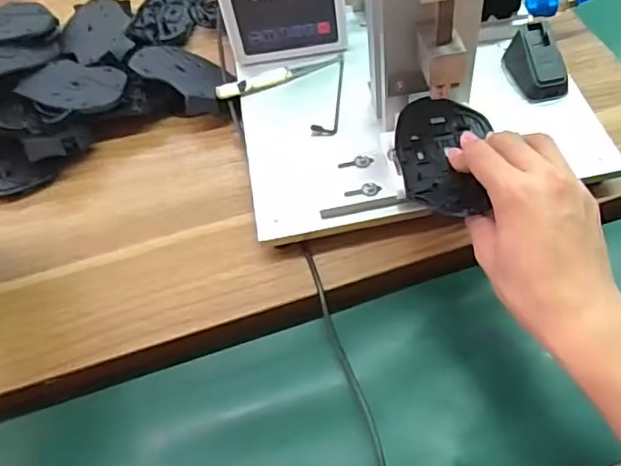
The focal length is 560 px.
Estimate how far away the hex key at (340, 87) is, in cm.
50.5
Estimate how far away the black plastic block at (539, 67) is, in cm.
50.3
